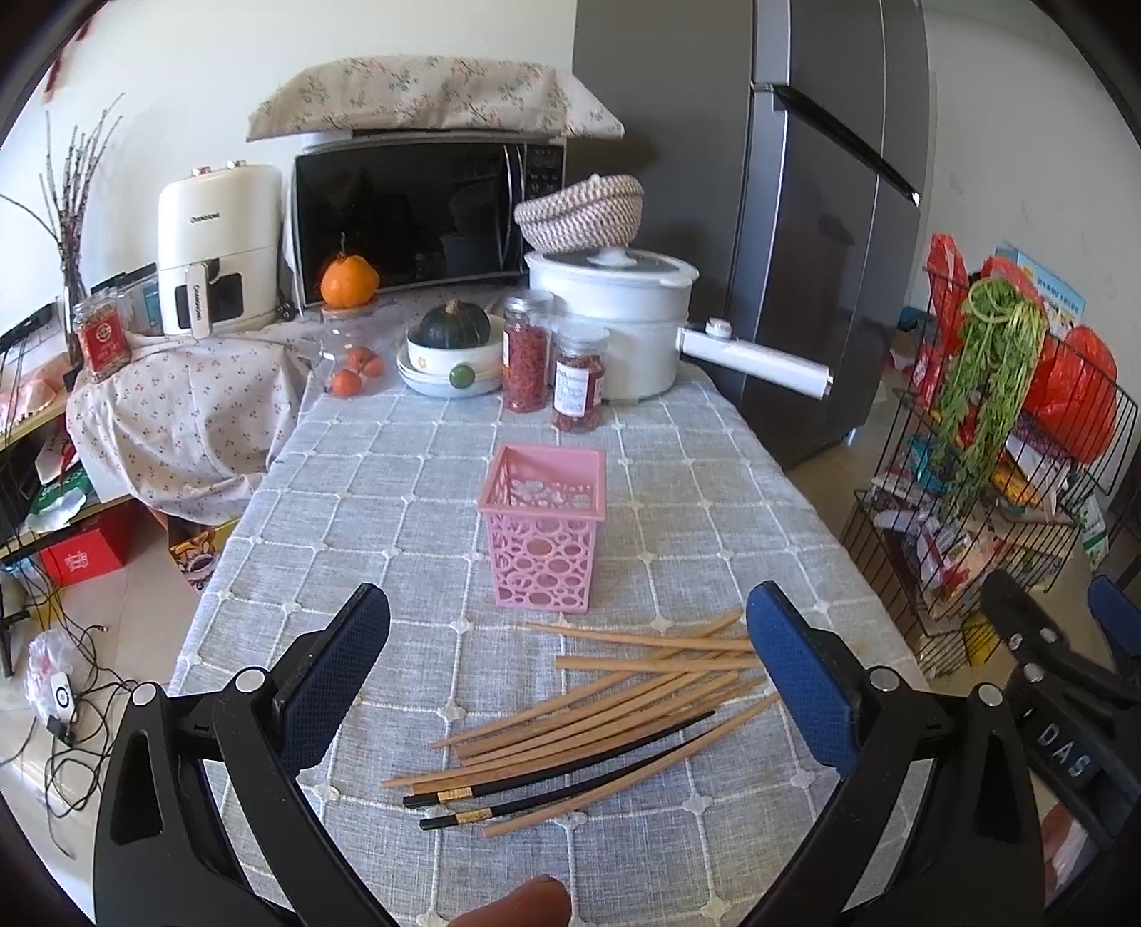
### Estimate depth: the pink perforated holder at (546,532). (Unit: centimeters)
roughly 26.8 cm

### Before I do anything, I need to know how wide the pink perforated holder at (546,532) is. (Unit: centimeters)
roughly 6.9 cm

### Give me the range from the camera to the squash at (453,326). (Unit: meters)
roughly 0.542 m

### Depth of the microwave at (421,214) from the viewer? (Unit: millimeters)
roughly 569 mm

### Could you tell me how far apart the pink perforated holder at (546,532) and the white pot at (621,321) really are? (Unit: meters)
roughly 0.323 m

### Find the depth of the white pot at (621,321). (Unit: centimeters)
roughly 49.9 cm

